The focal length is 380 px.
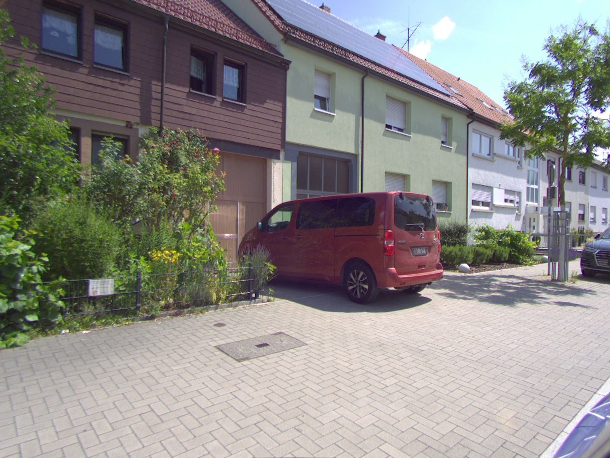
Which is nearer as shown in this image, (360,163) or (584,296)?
(584,296)

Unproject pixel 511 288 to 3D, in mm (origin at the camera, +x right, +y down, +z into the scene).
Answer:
(4547, 1254, 8480)

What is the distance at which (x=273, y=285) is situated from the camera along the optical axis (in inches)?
325

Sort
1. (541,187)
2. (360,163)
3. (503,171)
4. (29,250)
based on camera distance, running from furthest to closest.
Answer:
(541,187) > (503,171) > (360,163) > (29,250)

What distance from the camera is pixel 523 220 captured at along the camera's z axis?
924 inches

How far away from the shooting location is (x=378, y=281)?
6.33m

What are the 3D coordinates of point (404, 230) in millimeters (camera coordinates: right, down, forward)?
(1657, 20, 6349)

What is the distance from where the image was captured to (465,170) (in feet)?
61.0

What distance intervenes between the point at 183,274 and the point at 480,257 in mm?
10259

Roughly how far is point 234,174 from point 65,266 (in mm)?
6440

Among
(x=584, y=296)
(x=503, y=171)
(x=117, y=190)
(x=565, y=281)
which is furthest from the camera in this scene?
(x=503, y=171)

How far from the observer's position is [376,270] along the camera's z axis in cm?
630

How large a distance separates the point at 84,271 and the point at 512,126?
36.5 feet

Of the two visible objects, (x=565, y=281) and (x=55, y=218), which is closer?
(x=55, y=218)

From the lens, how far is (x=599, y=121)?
972cm

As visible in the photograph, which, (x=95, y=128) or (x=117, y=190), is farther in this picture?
(x=95, y=128)

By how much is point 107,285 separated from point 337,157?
9.77 metres

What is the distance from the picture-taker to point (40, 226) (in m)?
4.71

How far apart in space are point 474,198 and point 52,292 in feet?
62.5

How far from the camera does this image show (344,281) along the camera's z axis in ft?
22.6

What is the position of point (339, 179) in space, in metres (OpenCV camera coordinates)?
(1.29, -1.80, 14.15)

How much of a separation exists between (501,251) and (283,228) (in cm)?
1009

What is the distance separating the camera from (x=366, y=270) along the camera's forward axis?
6443mm
